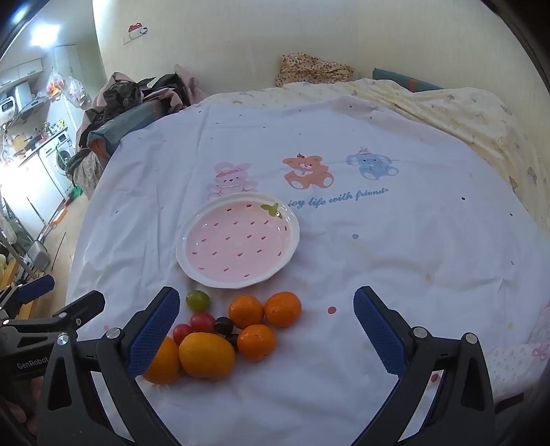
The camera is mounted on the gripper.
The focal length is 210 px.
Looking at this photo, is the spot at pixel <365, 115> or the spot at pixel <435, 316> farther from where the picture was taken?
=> The spot at pixel <365, 115>.
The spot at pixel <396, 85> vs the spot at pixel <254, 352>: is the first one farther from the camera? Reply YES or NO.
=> YES.
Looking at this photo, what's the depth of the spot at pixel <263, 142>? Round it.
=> Approximately 0.57 meters.
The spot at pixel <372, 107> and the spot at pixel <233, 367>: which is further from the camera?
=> The spot at pixel <372, 107>.
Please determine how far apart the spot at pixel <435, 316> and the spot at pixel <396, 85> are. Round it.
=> Approximately 1.20 meters.
